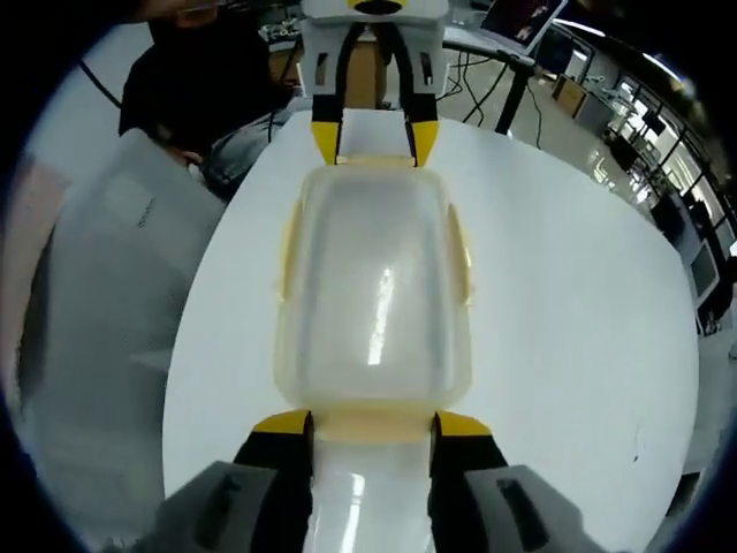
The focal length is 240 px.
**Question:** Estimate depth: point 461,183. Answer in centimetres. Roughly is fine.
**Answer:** 24

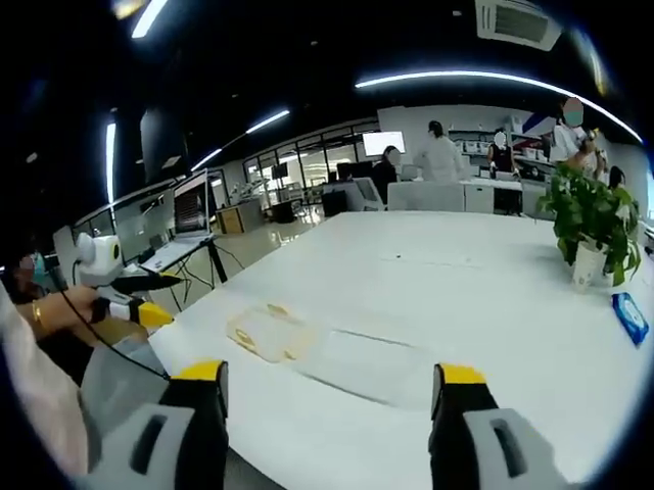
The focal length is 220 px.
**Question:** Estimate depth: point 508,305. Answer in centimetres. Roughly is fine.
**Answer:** 30

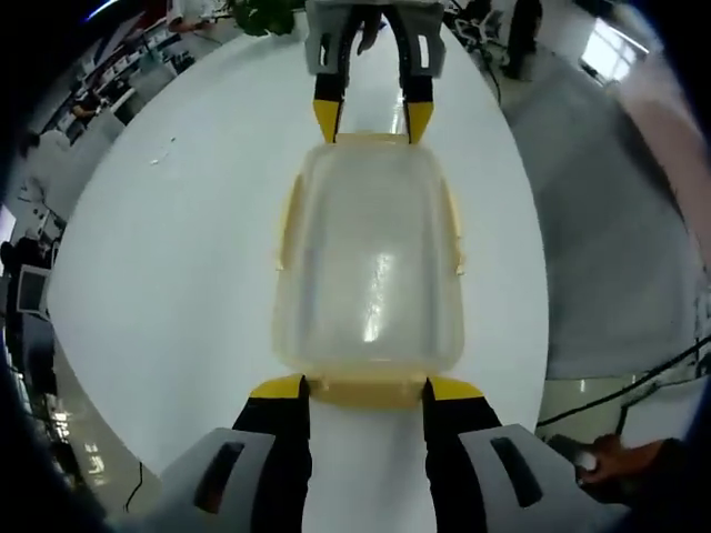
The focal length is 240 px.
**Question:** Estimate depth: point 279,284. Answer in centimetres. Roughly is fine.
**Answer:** 19

